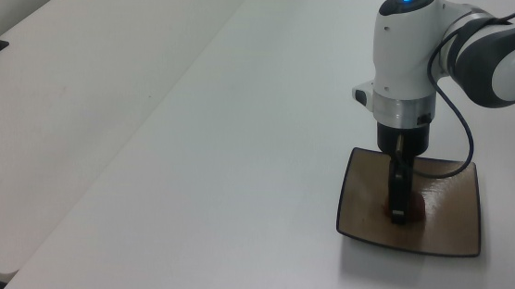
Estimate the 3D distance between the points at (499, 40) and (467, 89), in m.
0.070
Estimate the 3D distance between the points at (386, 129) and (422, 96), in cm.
7.6
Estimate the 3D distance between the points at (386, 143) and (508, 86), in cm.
20.1
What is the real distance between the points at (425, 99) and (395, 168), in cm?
12.0
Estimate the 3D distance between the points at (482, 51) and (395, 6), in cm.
12.1
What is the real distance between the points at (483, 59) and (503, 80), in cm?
3.3
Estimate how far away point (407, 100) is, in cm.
76.8
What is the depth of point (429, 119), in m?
0.780
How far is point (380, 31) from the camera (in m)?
0.748
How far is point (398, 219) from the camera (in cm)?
86.0
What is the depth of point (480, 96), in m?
0.698
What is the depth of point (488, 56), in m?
0.674
